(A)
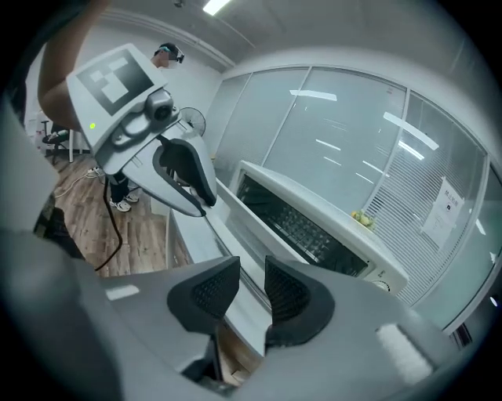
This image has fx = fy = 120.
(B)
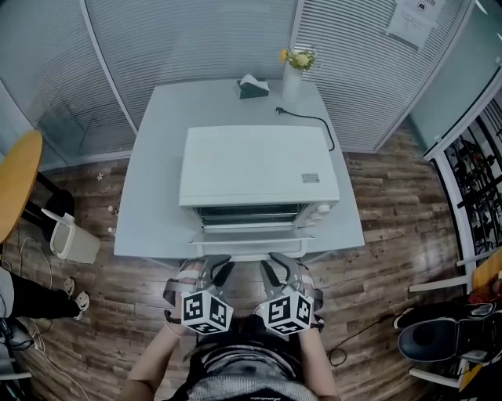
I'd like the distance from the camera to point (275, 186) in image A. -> 23.2 centimeters.
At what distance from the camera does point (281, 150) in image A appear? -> 119.9 centimeters.
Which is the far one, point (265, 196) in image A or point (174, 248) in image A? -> Point (174, 248) in image A.
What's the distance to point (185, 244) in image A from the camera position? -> 31.1 centimeters.
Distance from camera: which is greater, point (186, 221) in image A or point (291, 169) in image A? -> Point (291, 169) in image A.
